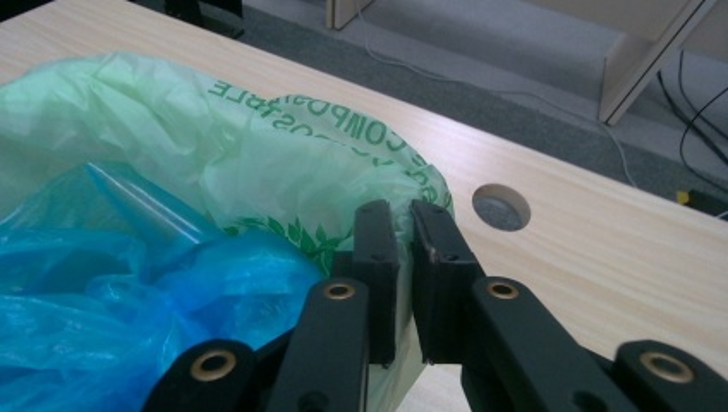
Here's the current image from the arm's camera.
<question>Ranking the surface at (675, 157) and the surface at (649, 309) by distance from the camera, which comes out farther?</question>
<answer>The surface at (675, 157)</answer>
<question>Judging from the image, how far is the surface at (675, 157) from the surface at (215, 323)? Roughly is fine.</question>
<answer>1.76 metres</answer>
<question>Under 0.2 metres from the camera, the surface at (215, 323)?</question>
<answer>Yes</answer>
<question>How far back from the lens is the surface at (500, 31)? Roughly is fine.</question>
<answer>1.81 metres</answer>
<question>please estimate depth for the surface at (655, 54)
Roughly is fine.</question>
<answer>1.23 metres</answer>
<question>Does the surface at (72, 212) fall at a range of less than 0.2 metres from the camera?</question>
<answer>Yes</answer>
